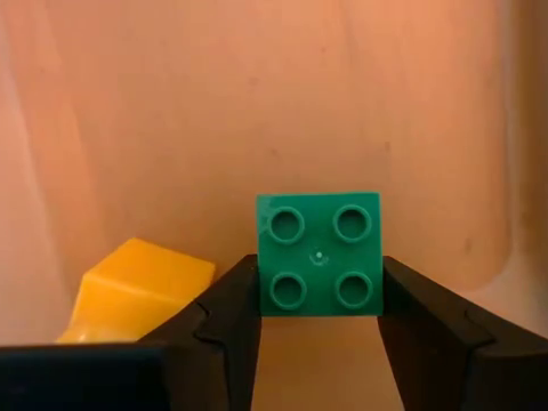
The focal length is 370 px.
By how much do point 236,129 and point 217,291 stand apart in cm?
6.4

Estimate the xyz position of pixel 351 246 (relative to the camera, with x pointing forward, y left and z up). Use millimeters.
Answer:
(90, -19, -10)

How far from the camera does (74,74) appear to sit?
0.120 metres

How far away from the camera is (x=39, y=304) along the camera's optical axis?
131 mm

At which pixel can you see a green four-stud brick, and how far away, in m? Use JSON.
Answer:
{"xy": [319, 266], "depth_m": 0.090}

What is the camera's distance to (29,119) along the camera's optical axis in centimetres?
12.2

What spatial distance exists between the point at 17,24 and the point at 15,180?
1.96 inches

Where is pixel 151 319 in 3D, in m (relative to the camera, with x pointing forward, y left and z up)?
(0.089, 0.030, -0.027)

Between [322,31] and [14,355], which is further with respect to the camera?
[322,31]

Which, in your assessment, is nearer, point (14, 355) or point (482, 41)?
point (14, 355)

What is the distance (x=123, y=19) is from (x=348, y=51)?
74mm

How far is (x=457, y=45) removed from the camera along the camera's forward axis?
0.406ft

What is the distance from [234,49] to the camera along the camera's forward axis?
0.121 metres

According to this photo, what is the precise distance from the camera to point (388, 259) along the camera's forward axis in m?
0.101

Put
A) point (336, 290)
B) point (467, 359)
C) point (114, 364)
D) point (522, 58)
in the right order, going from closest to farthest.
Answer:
point (114, 364), point (467, 359), point (336, 290), point (522, 58)

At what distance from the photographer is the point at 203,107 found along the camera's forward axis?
12.4 cm

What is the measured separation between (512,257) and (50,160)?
16.6 centimetres

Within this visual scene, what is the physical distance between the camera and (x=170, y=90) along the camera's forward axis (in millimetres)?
122
